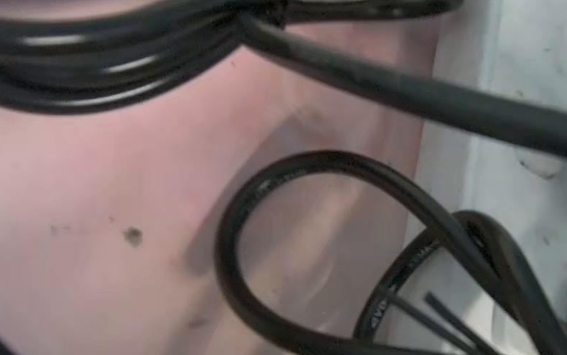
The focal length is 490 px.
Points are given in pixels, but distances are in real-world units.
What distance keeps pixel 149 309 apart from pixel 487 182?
7.2cm

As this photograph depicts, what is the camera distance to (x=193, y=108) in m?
0.111

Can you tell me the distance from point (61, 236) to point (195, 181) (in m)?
0.024

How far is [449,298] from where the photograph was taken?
9.0 cm

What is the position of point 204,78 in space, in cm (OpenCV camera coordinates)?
(-1.4, -1.8, 11.3)

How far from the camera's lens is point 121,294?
0.099m

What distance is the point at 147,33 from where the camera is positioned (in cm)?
10.0

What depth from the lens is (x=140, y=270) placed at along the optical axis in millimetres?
101

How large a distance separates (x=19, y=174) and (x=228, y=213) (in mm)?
34

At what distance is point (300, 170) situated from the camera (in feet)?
0.355

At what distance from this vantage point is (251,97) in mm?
115

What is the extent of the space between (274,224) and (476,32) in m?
0.067

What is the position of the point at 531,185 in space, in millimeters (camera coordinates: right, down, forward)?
(57, 1, 104)

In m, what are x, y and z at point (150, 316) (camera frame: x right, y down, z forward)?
(-0.023, 0.025, 0.099)

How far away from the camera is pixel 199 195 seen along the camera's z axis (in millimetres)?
107

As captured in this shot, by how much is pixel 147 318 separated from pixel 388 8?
79 millimetres

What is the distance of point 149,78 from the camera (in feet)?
0.348
